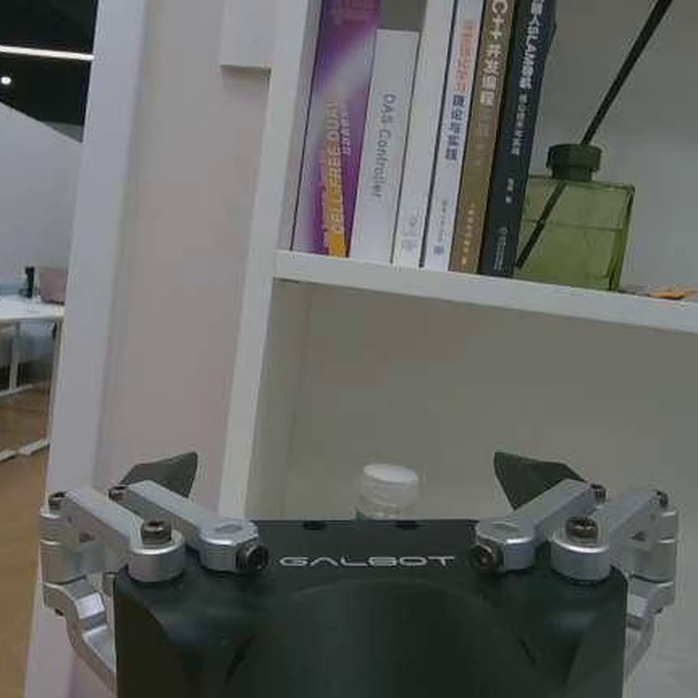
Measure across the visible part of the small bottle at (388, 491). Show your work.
Actual span: about 4.0 cm
Edges: (359, 491), (417, 491)
Span in the image = 417 - 359 = 58 px
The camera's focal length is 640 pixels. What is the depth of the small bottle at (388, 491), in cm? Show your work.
Depth = focal length * actual span / span in the image = 640 * 4.0 / 58 = 44.1 cm
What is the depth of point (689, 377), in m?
0.618
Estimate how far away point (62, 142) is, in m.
5.309
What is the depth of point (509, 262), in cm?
44.7
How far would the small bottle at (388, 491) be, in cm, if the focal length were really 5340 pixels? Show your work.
Depth = focal length * actual span / span in the image = 5340 * 4.0 / 58 = 368.3 cm
